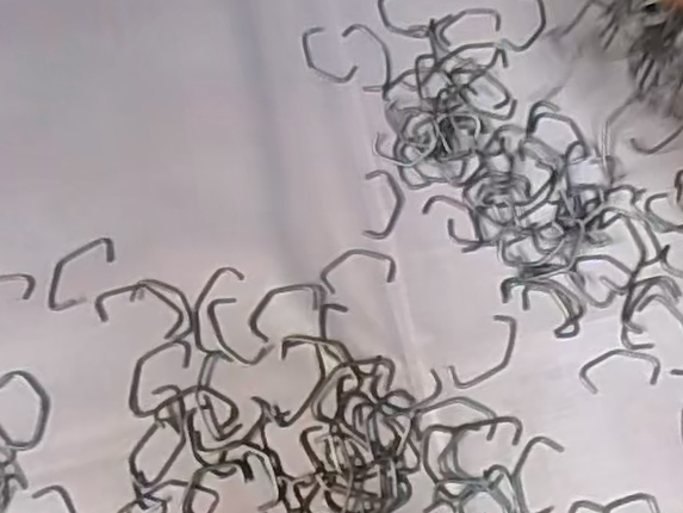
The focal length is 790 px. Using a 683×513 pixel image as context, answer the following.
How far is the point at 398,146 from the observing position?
37.9cm

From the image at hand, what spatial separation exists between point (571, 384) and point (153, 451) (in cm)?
18.8

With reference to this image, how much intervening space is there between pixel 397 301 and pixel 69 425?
0.509 ft

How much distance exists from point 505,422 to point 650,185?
0.134 meters

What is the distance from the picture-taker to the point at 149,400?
1.161 ft

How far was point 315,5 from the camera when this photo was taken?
0.400 m

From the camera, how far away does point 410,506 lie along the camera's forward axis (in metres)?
0.337

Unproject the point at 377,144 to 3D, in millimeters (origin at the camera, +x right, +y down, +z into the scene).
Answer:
(17, -54, 380)

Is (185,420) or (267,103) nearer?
(185,420)

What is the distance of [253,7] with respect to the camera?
40.1cm

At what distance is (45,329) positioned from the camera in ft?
1.188

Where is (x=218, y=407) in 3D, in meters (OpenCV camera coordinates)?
(-0.054, 0.067, 0.352)

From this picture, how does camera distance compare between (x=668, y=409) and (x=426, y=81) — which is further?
(x=426, y=81)

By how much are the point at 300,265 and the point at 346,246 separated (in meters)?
0.023

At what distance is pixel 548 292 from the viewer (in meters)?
0.357

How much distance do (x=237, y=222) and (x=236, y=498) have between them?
0.404ft

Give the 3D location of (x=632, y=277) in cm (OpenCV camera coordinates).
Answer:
(13.6, 1.0, 35.8)

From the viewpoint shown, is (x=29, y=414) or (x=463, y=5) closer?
(x=29, y=414)

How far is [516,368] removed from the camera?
0.350m

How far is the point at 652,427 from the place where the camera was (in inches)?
13.40

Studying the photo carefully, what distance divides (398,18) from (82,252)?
0.190 metres
